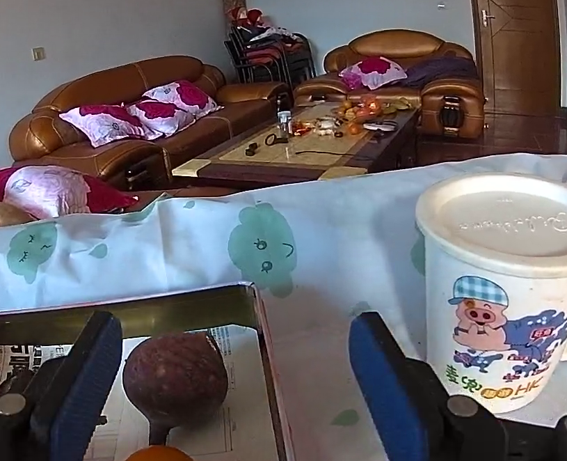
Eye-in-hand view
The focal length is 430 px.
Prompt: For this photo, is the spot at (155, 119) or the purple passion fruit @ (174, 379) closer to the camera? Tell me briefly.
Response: Looks like the purple passion fruit @ (174, 379).

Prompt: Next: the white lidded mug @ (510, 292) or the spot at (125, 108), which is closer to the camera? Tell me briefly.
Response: Pretty sure it's the white lidded mug @ (510, 292).

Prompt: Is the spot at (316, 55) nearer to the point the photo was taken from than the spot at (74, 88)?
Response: no

